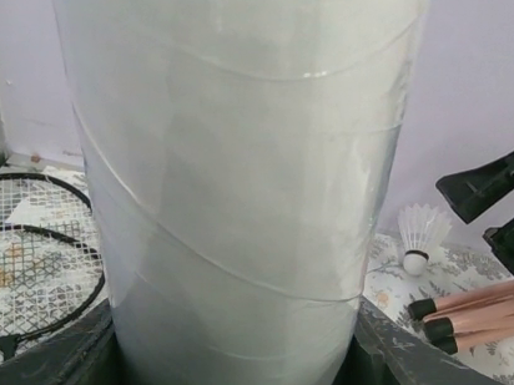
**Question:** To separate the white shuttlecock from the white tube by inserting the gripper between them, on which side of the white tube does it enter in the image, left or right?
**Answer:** right

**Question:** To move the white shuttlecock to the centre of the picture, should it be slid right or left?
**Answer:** left

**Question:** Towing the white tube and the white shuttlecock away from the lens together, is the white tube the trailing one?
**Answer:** yes

